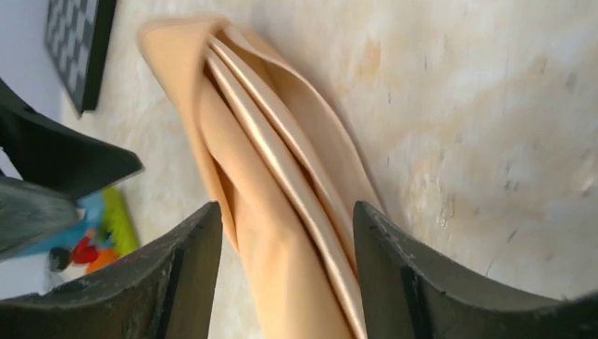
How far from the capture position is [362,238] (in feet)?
0.424

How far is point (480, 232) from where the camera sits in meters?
0.152

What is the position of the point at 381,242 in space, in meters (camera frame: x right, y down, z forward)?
(0.021, 0.019, 0.104)

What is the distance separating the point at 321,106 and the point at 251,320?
0.504 ft

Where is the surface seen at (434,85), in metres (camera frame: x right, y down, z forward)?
(0.056, -0.035, 0.164)

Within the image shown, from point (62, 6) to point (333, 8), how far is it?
53.7 cm

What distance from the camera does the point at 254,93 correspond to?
0.193 meters

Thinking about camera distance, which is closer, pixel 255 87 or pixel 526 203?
pixel 526 203

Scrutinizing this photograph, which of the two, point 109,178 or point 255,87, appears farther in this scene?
point 109,178

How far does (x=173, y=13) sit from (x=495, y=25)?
0.283m

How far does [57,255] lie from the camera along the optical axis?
1.348ft

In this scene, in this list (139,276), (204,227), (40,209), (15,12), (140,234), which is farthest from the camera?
(15,12)

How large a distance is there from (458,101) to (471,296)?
0.107 meters

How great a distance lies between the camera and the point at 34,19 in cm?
70.5

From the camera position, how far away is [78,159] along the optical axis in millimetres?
242

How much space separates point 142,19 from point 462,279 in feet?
1.338

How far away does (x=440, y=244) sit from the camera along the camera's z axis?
0.541 ft

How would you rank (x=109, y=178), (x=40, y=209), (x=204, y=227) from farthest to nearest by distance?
(x=109, y=178) > (x=40, y=209) > (x=204, y=227)

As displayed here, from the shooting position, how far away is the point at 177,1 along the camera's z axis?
13.29 inches

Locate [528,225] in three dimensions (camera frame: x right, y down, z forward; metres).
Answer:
(0.080, 0.020, 0.140)

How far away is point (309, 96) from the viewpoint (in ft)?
0.668

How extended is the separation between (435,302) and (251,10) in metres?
0.236

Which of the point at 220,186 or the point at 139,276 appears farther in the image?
the point at 220,186
